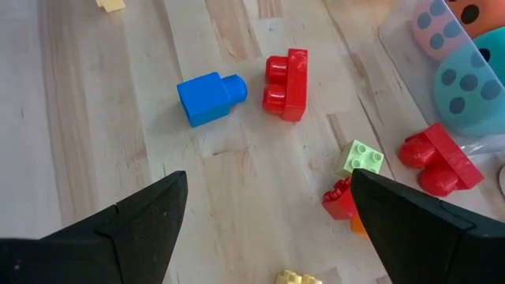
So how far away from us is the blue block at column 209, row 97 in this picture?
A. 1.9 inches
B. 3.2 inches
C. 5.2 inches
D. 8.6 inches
D
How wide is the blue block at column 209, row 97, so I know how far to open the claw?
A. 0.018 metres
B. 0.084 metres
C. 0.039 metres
C
